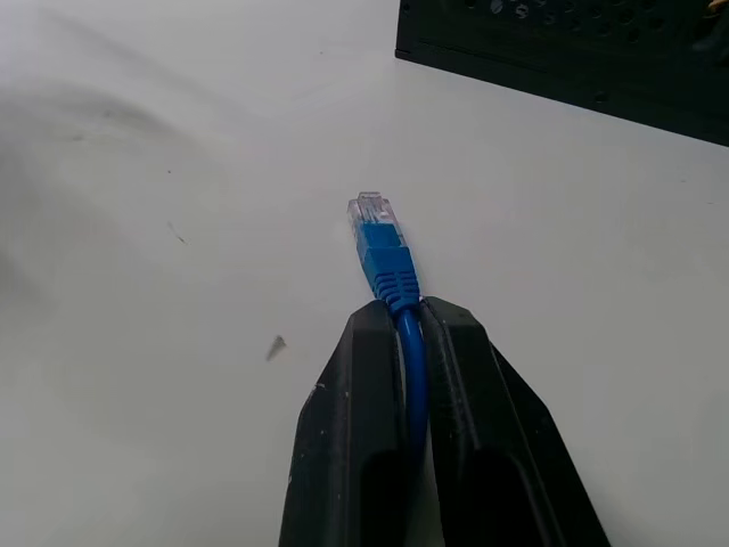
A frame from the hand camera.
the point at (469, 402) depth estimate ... 2.5 inches
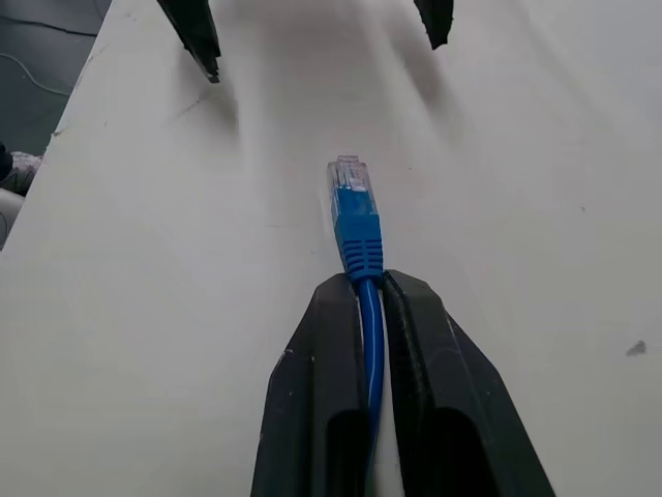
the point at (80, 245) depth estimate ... 4.4 inches
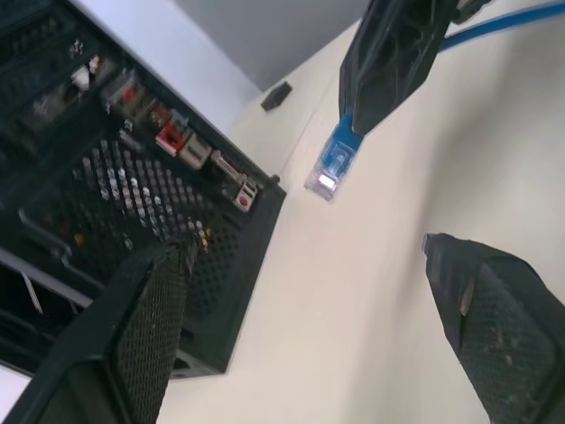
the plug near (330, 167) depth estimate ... 5.1 inches
